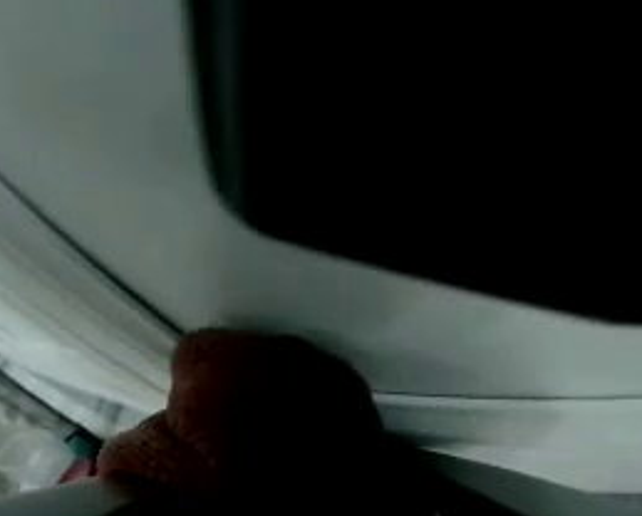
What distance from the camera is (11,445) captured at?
47.8 centimetres

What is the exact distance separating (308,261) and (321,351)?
42 mm

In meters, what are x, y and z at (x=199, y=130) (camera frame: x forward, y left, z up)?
(0.040, 0.014, 0.015)

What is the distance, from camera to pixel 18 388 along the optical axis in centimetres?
50.7

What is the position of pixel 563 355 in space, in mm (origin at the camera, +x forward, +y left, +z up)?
(58, -42, -17)

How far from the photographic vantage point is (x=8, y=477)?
1.479 ft

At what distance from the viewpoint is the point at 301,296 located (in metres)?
0.06

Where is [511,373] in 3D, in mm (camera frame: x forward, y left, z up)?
(67, -37, -22)

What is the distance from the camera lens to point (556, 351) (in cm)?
5.7

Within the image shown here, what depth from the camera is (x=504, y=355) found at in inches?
2.47

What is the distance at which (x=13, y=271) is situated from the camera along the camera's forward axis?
0.10m

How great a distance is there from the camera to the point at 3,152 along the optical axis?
0.05 meters

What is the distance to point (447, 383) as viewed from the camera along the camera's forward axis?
0.08 metres
